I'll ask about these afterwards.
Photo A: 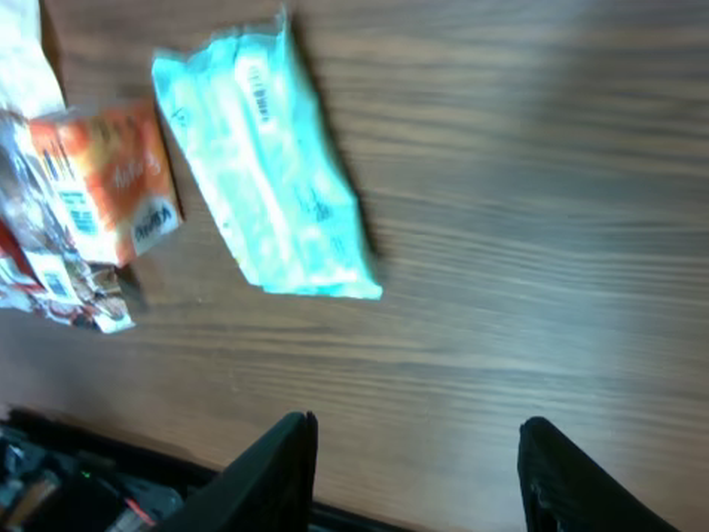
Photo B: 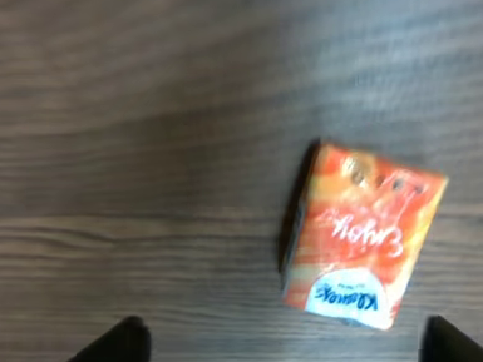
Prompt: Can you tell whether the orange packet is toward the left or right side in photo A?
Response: left

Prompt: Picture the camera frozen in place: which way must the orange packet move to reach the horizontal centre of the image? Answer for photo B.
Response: left

